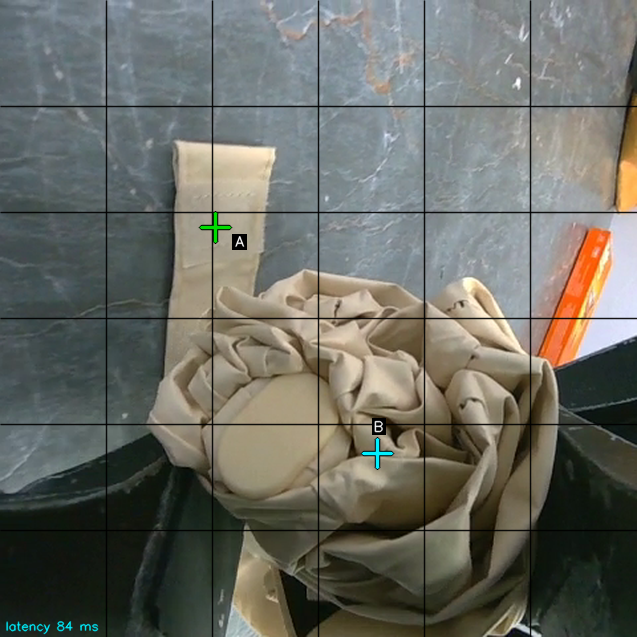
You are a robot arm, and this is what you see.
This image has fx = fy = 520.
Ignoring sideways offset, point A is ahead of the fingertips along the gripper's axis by 0.03 m.
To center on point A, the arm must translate left.
